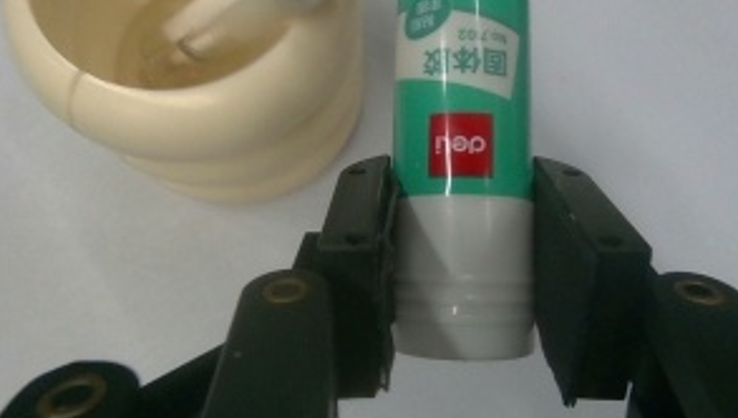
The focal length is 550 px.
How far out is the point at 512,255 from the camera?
90 mm

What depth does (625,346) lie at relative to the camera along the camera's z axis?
0.244 feet

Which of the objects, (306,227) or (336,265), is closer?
(336,265)

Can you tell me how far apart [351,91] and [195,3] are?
0.197 feet

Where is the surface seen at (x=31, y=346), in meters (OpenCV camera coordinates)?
(-0.132, 0.053, 0.227)

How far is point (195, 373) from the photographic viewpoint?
0.230 feet

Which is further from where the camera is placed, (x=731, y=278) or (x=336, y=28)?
(x=731, y=278)

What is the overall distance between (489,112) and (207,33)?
12.2 centimetres

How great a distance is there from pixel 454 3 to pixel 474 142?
0.024 m

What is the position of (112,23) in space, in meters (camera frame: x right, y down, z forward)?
(-0.094, -0.068, 0.202)

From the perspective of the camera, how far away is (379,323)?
0.256 feet

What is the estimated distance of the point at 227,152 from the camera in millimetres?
158

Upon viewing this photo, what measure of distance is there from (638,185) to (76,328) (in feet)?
0.801

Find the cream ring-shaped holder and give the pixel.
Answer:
[185,64]

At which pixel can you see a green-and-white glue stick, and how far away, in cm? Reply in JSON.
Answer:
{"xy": [464, 112], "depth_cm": 9.0}

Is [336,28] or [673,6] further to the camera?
[673,6]

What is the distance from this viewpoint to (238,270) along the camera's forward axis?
232mm

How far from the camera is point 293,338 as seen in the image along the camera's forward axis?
0.064m

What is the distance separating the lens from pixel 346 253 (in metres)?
0.075
